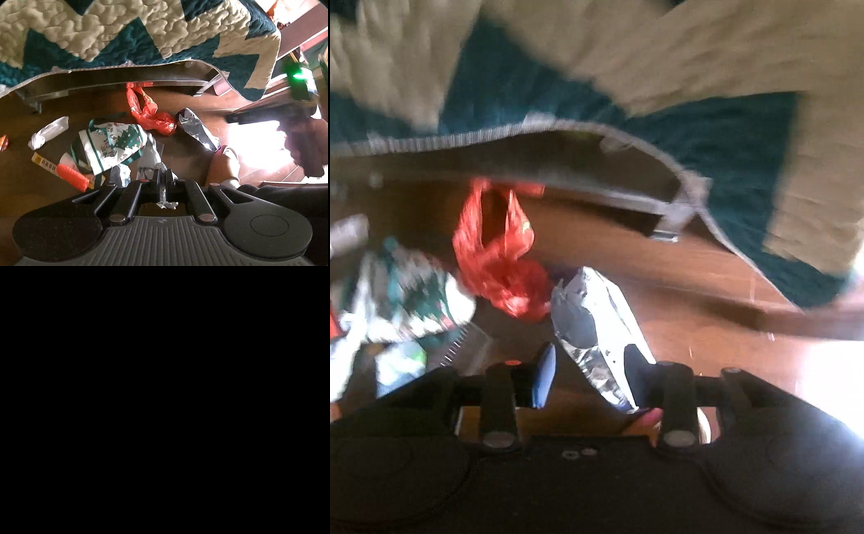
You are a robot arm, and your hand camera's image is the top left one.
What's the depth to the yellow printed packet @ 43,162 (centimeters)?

Somewhere near 36.0 cm.

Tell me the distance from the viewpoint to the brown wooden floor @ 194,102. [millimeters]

Somewhere near 553 mm.

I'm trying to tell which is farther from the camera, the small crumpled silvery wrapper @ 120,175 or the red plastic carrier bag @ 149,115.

That's the red plastic carrier bag.

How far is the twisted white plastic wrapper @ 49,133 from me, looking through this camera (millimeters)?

Roughly 375 mm from the viewpoint.

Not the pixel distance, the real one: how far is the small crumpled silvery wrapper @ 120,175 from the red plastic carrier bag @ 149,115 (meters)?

approx 0.202 m

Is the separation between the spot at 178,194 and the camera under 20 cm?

Yes.

